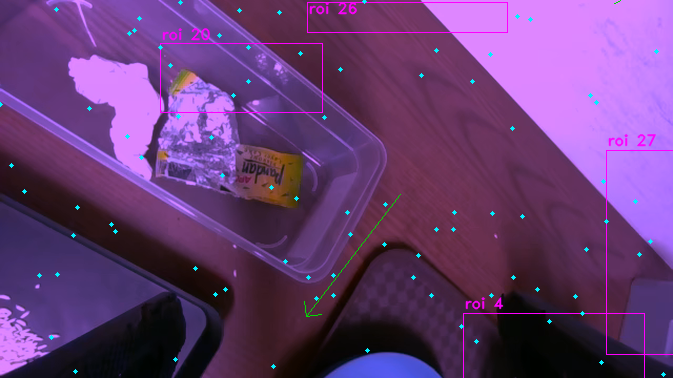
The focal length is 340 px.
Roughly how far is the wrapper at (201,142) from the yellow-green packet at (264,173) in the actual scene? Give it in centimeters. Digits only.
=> 6.4
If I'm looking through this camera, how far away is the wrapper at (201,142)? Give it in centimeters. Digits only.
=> 29.8
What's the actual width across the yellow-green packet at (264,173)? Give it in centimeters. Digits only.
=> 6.3
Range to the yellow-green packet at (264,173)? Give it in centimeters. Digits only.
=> 33.0
